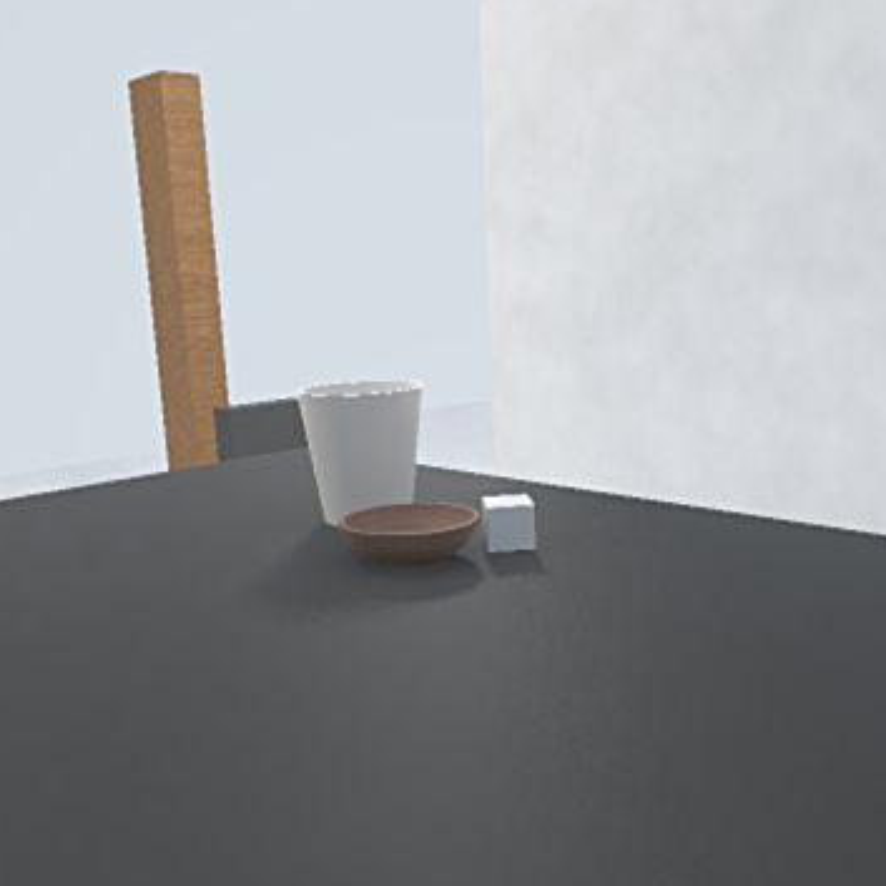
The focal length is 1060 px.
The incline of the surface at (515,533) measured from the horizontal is 90°.
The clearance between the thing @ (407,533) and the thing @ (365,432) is 44 mm.
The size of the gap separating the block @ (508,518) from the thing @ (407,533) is 5 mm.
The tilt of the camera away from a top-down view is 81°.
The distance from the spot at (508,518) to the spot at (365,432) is 126 mm.
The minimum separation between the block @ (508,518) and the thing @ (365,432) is 82 mm.
